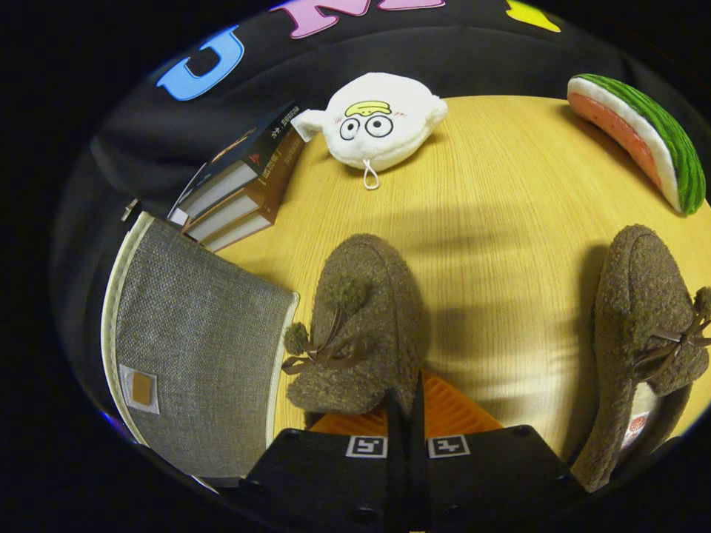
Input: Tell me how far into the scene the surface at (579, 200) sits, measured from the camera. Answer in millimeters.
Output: 156mm
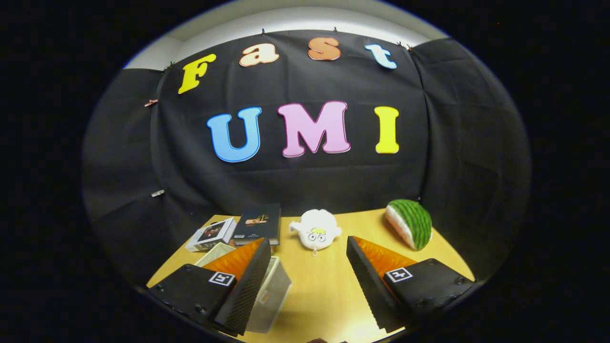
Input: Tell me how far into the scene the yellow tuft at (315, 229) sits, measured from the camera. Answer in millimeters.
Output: 523mm
